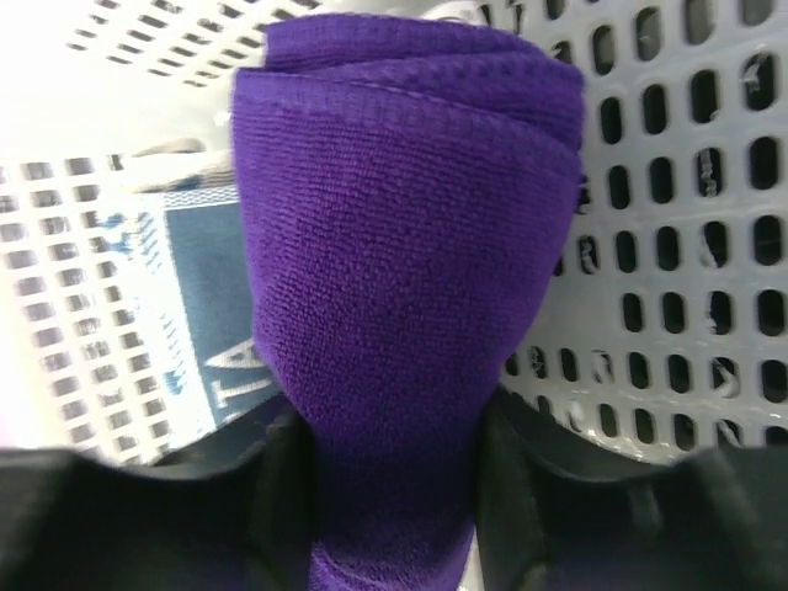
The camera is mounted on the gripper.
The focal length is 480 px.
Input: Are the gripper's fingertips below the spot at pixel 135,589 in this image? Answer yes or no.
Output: no
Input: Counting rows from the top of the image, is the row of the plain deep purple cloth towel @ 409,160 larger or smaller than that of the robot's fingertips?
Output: smaller
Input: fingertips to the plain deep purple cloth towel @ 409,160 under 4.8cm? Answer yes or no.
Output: no
